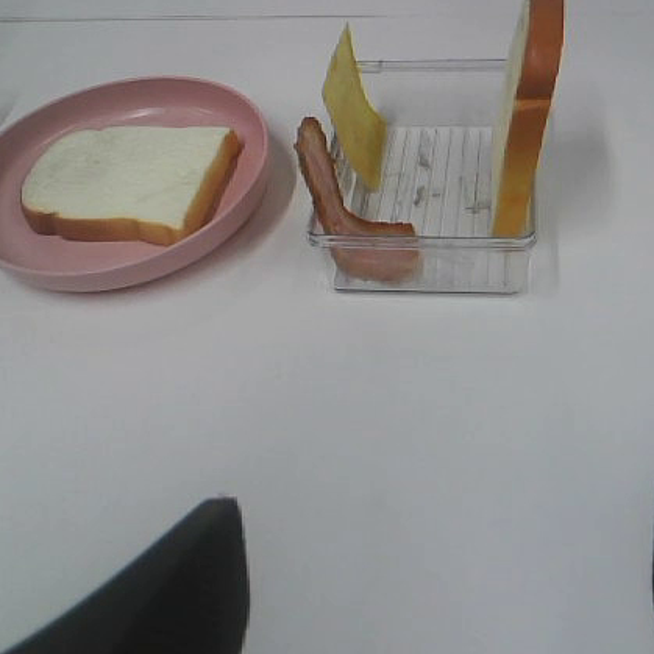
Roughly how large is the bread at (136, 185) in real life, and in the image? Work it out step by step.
True size ≈ 13.2 cm
Endpoints: (22, 185), (225, 185)
Size in the image = 225 - 22 = 203 px
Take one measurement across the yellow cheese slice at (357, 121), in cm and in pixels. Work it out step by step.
True size ≈ 9.1 cm
Endpoints: (332, 54), (380, 181)
Size in the image = √((380 - 332)² + (181 - 54)²) = 136 px
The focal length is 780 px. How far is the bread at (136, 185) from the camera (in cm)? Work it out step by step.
Distance = focal length · true size / size in the image = 780 · 13.2 / 203 = 50.7 cm
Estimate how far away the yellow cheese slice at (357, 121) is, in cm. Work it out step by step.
Distance = focal length · true size / size in the image = 780 · 9.1 / 136 = 52.2 cm
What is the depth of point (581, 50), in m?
0.641
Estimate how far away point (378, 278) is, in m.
0.473
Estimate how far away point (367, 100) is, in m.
0.547
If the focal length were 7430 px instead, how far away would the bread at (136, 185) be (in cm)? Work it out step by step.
Distance = focal length · true size / size in the image = 7430 · 13.2 / 203 = 483.1 cm
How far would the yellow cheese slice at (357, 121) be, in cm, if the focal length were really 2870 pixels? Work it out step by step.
Distance = focal length · true size / size in the image = 2870 · 9.1 / 136 = 192.0 cm
